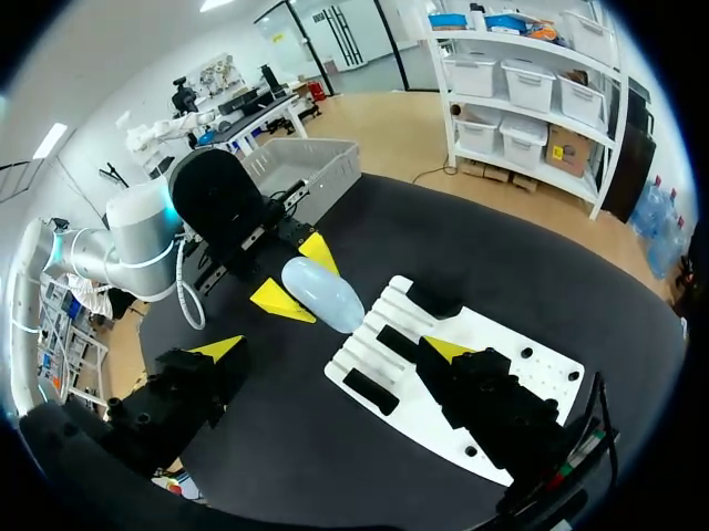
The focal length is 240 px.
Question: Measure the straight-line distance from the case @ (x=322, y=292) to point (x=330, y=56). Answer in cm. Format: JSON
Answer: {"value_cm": 440.9}

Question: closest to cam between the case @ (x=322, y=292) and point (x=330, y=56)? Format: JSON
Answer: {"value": "case @ (x=322, y=292)"}

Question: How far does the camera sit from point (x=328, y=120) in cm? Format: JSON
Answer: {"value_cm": 279.8}

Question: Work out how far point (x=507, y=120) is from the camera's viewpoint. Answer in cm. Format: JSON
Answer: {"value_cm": 99.7}

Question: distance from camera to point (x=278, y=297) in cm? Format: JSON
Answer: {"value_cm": 15.2}

